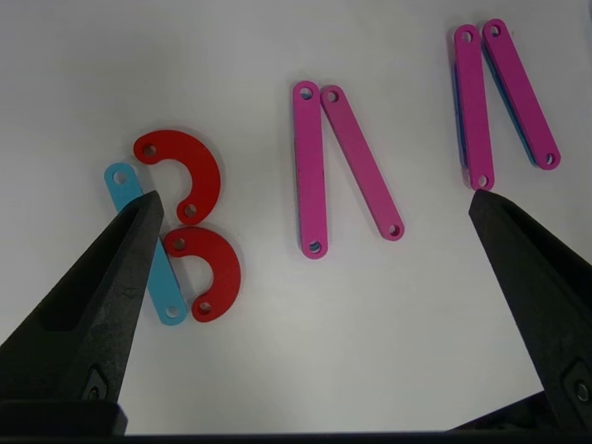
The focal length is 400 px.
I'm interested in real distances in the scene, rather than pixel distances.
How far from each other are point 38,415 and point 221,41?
0.28 meters

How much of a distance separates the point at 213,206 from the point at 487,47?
0.818 feet

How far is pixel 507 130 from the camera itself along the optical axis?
331 mm

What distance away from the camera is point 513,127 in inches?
13.05

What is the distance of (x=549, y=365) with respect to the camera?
89 millimetres

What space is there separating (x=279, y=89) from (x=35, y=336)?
0.26 m

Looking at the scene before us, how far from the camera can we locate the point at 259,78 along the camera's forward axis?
29.3cm

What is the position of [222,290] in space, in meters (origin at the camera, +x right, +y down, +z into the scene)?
(-0.054, 0.050, 0.290)

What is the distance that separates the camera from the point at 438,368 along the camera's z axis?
1.094 feet

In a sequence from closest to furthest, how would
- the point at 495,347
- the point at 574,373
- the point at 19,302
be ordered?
the point at 574,373 < the point at 19,302 < the point at 495,347

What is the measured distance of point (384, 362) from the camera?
12.78 inches

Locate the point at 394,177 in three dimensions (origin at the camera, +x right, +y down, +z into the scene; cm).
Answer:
(7.8, -3.5, 31.6)

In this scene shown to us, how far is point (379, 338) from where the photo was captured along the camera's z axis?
1.058 ft

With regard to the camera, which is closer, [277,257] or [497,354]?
[277,257]

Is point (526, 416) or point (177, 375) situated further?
point (526, 416)

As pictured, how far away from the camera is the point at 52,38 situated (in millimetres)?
268

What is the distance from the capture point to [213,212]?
0.962 feet

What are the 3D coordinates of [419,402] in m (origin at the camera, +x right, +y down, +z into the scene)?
(0.103, 0.150, 0.333)

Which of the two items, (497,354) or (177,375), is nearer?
(177,375)

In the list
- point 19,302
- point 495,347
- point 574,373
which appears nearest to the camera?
point 574,373

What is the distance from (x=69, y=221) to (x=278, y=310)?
164 mm

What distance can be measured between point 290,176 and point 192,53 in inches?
4.47

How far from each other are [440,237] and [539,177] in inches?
4.04
